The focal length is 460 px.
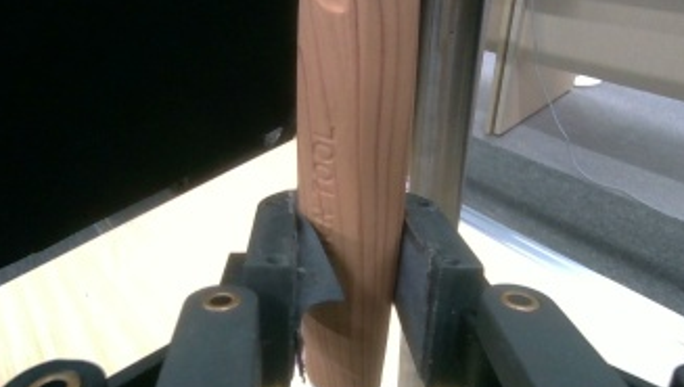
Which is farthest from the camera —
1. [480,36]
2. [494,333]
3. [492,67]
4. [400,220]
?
[492,67]

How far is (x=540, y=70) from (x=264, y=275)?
222.6cm

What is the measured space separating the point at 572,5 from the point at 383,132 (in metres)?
1.886

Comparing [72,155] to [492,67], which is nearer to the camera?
[72,155]

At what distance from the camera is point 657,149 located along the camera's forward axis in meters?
2.029

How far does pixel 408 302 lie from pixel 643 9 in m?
1.839

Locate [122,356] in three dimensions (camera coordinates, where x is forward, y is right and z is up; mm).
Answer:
(433, -219, -163)

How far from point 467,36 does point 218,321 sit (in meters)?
0.096

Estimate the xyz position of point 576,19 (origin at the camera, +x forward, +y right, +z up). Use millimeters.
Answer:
(1685, 823, 614)

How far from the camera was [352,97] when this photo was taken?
0.256 ft

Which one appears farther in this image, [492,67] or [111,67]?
[492,67]

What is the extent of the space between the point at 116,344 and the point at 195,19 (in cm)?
43.5

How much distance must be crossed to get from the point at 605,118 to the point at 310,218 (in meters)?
2.501

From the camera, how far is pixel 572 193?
182.7 cm

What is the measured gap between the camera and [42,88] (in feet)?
1.731

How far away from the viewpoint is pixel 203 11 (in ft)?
2.047

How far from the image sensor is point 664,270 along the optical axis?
1527 millimetres

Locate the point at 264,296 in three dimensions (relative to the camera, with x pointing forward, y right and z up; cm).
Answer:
(7.4, -1.3, -1.7)

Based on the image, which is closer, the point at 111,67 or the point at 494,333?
the point at 494,333

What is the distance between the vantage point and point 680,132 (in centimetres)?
212.3

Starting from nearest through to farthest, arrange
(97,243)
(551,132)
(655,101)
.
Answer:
1. (97,243)
2. (551,132)
3. (655,101)

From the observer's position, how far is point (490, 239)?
55.2 centimetres

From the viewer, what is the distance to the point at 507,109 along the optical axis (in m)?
2.052
